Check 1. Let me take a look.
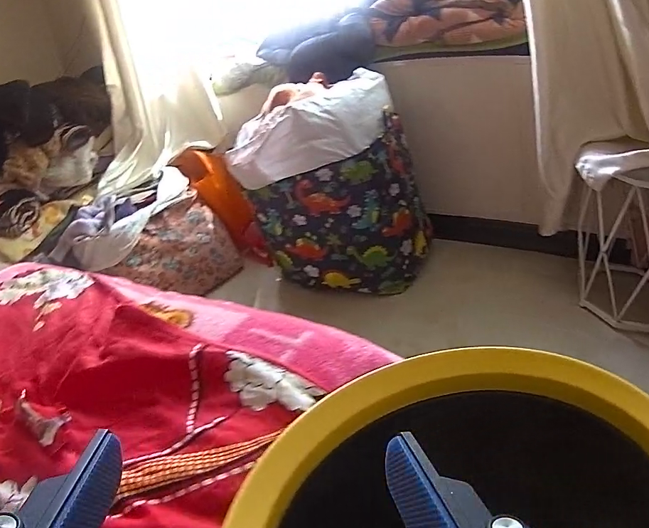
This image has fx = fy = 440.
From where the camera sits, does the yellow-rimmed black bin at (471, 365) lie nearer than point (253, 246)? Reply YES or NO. YES
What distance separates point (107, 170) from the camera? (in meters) 1.61 meters
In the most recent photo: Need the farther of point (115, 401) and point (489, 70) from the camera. Point (489, 70)
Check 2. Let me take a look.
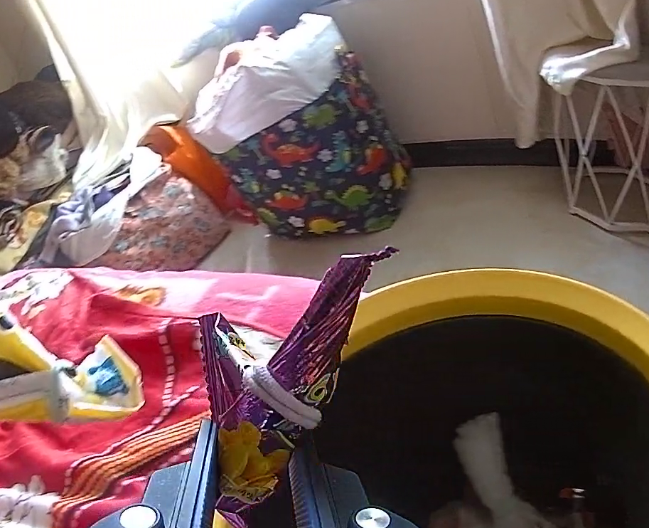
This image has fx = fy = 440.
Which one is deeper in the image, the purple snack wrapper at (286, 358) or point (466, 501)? Point (466, 501)
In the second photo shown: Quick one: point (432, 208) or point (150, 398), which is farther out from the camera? Point (432, 208)
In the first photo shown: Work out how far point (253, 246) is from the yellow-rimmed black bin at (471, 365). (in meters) 1.53 meters
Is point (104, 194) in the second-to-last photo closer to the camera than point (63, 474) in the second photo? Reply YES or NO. NO
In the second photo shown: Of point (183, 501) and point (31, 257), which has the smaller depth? Point (183, 501)
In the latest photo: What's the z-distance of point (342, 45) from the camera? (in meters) 1.13 meters
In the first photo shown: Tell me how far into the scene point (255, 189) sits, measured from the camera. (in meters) 1.24 meters
